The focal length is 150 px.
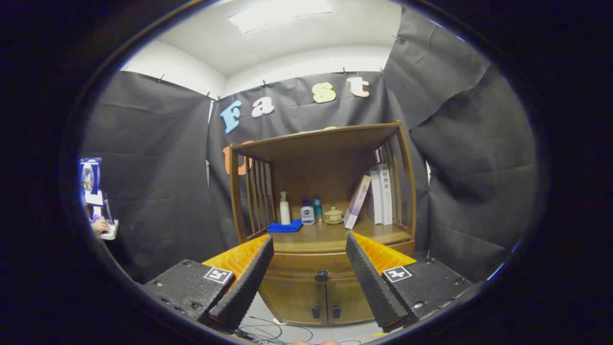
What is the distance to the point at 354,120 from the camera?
1199 mm

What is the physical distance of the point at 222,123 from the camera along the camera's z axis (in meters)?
1.286

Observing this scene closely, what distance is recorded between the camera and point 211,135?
1.202 m

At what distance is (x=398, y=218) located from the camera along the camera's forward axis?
483mm

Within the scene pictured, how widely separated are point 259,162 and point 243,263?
650 mm

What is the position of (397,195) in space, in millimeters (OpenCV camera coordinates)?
(317, 86, 494)

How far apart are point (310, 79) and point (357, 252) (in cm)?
174.8

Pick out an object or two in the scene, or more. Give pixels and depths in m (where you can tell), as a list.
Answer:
- dark round knob [322, 276]: 0.311 m
- countertop [330, 235]: 0.527 m
- screen [91, 179]
- white pump bottle [284, 209]: 0.720 m
- small white bottle [307, 214]: 0.706 m
- brown wooden cabinet [330, 201]: 0.743 m

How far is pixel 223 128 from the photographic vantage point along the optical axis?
1.279m

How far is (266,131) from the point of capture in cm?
125.0

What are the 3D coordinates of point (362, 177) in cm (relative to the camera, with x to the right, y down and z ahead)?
(20.5, 1.0, 58.6)

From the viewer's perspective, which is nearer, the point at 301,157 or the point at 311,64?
the point at 301,157

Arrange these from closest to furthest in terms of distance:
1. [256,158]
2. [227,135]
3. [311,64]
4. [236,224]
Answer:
[236,224], [256,158], [227,135], [311,64]

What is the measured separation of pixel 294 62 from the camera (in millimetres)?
1795

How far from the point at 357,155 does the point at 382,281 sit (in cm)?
73.3

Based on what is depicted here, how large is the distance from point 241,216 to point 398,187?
545 mm

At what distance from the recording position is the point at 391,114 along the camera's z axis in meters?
1.132

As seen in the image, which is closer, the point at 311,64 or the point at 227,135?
the point at 227,135
